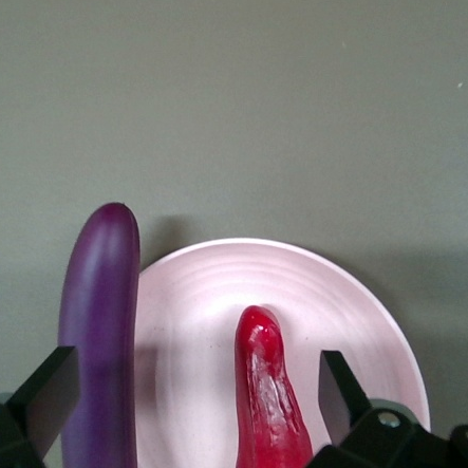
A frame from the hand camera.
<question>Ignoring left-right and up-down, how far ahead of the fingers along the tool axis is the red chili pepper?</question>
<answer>46 millimeters forward.</answer>
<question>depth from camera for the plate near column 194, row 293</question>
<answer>Close to 261 millimeters.</answer>
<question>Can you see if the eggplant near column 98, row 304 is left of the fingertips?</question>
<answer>Yes.</answer>
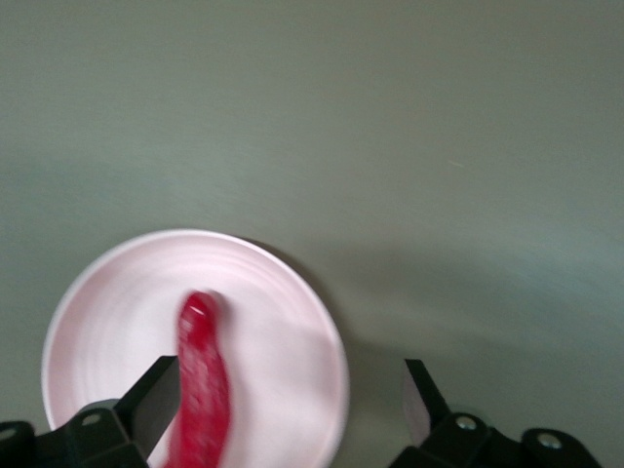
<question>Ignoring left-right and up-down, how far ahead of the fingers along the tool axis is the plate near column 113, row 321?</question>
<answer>96 millimeters forward.</answer>
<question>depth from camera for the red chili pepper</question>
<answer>Close to 234 millimeters.</answer>
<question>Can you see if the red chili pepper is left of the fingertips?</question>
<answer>Yes.</answer>
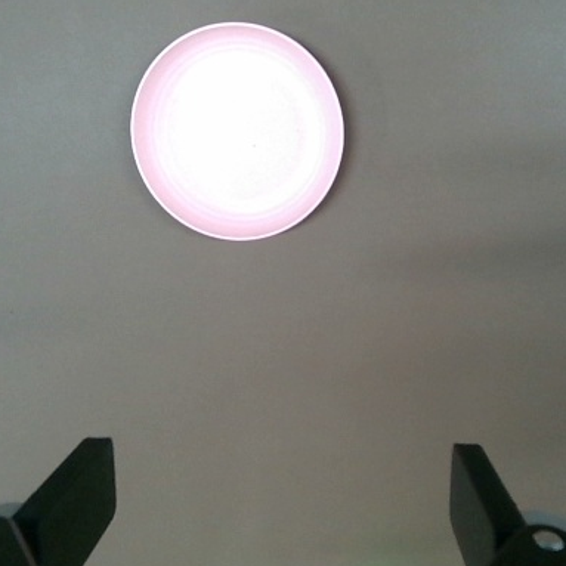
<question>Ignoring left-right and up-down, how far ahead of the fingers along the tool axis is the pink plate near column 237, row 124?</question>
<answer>397 millimeters forward.</answer>
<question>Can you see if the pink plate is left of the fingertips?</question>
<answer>Yes.</answer>
